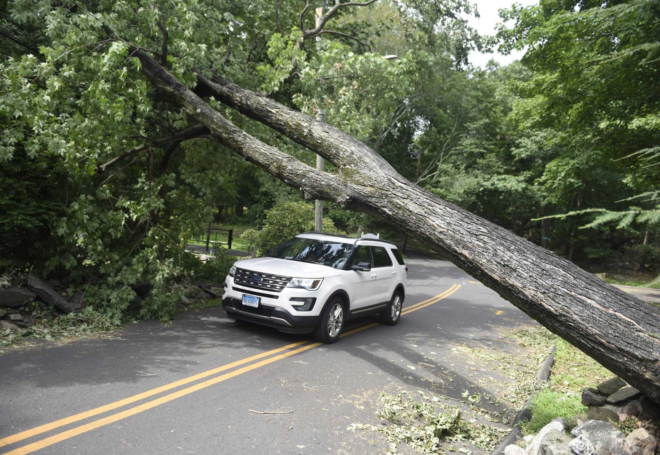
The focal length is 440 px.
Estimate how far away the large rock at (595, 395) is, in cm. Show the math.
Opposite edges: (581, 397), (607, 397)
Real size ≈ 28.0 cm
Apparent size = 607 − 581 = 26 px
Depth = focal length × real size ÷ apparent size = 440 × 28.0 ÷ 26 = 473.8 cm
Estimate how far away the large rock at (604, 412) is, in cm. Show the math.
Opposite edges: (587, 410), (620, 414)
Real size ≈ 33.3 cm
Apparent size = √((620 − 587)² + (414 − 410)²) = 33 px
Depth = focal length × real size ÷ apparent size = 440 × 33.3 ÷ 33 = 444.0 cm
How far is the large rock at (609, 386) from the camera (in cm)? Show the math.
Opposite edges: (599, 392), (622, 379)
Real size ≈ 28.5 cm
Apparent size = √((622 − 599)² + (392 − 379)²) = 26 px
Depth = focal length × real size ÷ apparent size = 440 × 28.5 ÷ 26 = 482.3 cm
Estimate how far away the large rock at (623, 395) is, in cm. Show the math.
Opposite edges: (606, 401), (638, 390)
Real size ≈ 34.8 cm
Apparent size = √((638 − 606)² + (401 − 390)²) = 34 px
Depth = focal length × real size ÷ apparent size = 440 × 34.8 ÷ 34 = 450.4 cm
